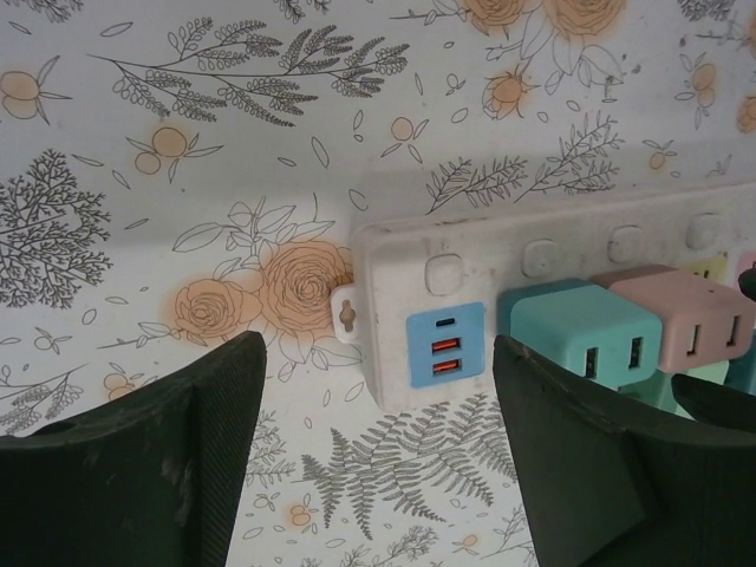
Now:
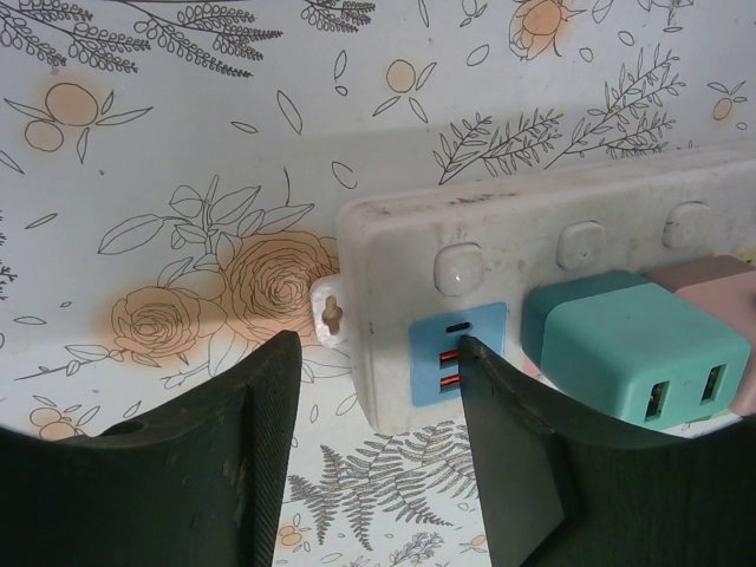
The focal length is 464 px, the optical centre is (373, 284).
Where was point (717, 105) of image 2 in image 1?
[652, 157]
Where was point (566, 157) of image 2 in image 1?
[532, 193]
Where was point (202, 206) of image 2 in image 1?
[251, 218]
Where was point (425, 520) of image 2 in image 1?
[421, 513]
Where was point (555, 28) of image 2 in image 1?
[518, 98]
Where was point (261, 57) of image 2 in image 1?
[302, 113]
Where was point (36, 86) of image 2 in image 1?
[148, 129]
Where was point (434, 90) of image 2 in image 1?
[427, 139]
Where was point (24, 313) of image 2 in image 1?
[113, 294]
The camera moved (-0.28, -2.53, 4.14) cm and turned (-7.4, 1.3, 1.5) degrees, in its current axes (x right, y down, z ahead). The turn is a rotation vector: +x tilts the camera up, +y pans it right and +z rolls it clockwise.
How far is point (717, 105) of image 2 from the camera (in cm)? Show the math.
Same point in image 1: (652, 157)
Lens distortion: small
Corrected for the turn = (652, 157) rotated by (7.4, -1.3, -1.5) degrees = (646, 85)
Disparity in x = 646 − 717 = -71 px
Pixels from centre = 646 − 373 = 273 px
Depth = (focal length × move right − pixels from centre × move ahead) / disparity = (464 × (-0.28) − 273 × 4.14) / (-71) = (-129.92 − 1130.22) / (-71) = -1260.14 / (-71) = 17.7 cm
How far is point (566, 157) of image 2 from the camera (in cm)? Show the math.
Same point in image 1: (532, 193)
Lens distortion: small
Corrected for the turn = (532, 193) rotated by (7.4, -1.3, -1.5) degrees = (522, 126)
Disparity in x = 522 − 566 = -44 px
Pixels from centre = 522 − 373 = 149 px
Depth = (focal length × move right − pixels from centre × move ahead) / disparity = (464 × (-0.28) − 149 × 4.14) / (-44) = (-129.92 − 616.86) / (-44) = -746.78 / (-44) = 17.0 cm
